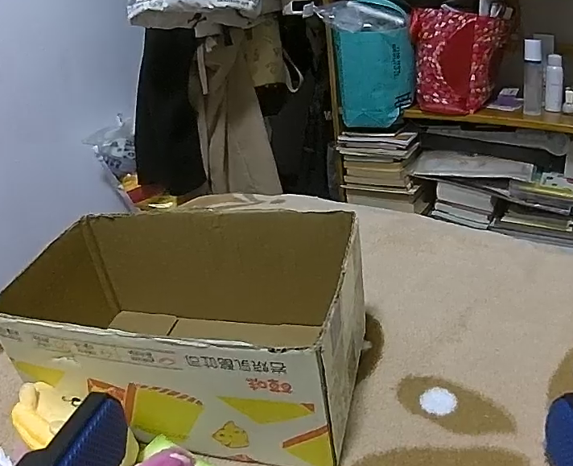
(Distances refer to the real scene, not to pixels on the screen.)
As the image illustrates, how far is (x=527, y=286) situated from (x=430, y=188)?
85.8 centimetres

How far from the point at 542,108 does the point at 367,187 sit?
1.628 feet

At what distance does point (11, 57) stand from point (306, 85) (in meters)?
0.831

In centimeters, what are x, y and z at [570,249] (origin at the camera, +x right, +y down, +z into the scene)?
(68.4, 3.6, 106.1)

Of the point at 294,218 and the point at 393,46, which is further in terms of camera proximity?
the point at 393,46

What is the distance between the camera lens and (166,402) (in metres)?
0.288

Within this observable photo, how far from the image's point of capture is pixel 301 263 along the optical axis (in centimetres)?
38.2

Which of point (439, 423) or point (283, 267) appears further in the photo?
point (283, 267)

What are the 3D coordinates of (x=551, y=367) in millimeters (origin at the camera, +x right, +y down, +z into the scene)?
(204, 104, 336)

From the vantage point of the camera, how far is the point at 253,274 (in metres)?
0.400

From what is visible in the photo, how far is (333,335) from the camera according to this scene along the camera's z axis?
26.7 centimetres

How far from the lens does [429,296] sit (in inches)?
17.77

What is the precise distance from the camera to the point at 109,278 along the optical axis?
447 millimetres

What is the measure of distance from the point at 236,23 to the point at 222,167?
1.298ft

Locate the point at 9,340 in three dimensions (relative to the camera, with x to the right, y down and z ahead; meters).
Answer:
(-0.197, 0.072, 0.305)

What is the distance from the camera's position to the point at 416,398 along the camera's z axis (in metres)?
0.334

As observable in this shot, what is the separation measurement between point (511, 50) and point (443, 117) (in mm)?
274

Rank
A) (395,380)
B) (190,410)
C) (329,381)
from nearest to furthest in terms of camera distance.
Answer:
1. (329,381)
2. (190,410)
3. (395,380)

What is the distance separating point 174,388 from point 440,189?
1.043 meters

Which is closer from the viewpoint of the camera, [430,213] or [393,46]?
[393,46]

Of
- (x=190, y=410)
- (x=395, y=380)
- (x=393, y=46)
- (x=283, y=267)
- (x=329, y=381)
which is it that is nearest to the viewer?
(x=329, y=381)

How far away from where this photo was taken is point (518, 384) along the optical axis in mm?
327

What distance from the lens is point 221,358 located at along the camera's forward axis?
25.3 cm
